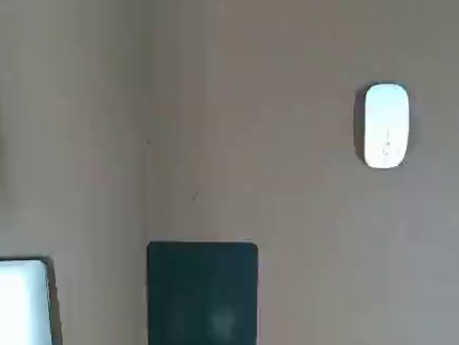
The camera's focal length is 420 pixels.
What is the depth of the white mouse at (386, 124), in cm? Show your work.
Real span: about 11.3 cm
Endpoints: (386, 83), (386, 167)
Span in pixels = 167 - 83 = 84 px
Distance = focal length * real span / span in pixels = 420 * 11.3 / 84 = 56.5 cm
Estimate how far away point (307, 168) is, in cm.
58.9
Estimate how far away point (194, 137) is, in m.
0.589
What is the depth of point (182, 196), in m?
0.600
